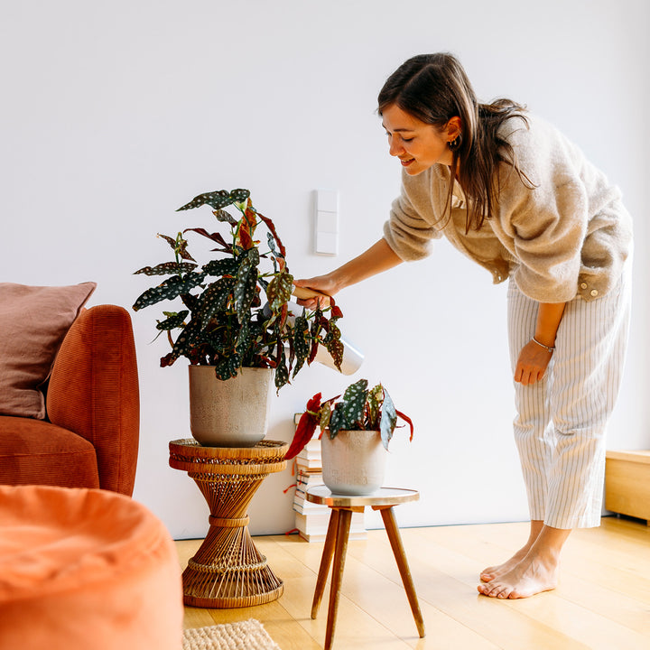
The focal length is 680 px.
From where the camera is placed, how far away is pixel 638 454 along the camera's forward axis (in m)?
2.54

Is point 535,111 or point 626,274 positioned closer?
point 626,274

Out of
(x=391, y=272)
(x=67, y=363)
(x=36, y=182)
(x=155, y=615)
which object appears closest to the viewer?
(x=155, y=615)

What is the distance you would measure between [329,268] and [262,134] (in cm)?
51

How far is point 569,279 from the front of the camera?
1.52 metres

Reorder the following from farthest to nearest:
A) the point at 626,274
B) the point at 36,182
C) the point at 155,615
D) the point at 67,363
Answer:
the point at 36,182, the point at 626,274, the point at 67,363, the point at 155,615

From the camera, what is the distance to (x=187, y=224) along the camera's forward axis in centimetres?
219

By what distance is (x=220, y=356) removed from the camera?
1545 millimetres

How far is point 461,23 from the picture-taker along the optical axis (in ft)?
8.45

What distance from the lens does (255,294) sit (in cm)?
154

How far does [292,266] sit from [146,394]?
2.10 feet

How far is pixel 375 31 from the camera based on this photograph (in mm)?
2457

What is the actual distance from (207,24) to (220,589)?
1.76 metres

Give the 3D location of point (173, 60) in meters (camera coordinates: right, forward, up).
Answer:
(-0.49, 2.21, 0.86)

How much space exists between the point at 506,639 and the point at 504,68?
6.94 ft

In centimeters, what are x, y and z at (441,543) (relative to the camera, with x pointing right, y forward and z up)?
(37, 218, -70)

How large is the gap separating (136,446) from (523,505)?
5.38ft

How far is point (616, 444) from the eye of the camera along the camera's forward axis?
2.77 metres

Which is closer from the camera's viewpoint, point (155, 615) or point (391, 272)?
point (155, 615)

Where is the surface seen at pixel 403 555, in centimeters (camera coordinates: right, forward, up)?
(15, 130, -44)

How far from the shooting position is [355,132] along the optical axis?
2.42m

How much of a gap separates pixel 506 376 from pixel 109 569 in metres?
2.32

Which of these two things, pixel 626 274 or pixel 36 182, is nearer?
pixel 626 274
